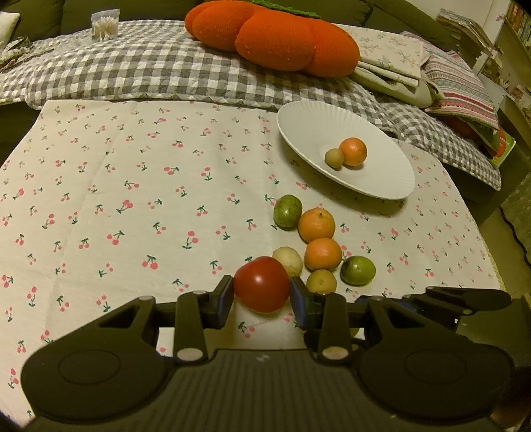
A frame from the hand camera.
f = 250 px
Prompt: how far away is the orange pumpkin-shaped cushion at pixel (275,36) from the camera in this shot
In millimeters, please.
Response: 298

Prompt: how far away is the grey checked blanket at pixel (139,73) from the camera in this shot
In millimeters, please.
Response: 303

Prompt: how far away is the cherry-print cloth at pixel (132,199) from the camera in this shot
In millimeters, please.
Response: 220

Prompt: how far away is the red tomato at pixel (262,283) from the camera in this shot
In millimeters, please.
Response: 141

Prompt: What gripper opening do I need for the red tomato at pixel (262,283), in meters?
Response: 0.034

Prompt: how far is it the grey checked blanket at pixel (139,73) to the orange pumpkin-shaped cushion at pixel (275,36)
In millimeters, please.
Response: 219

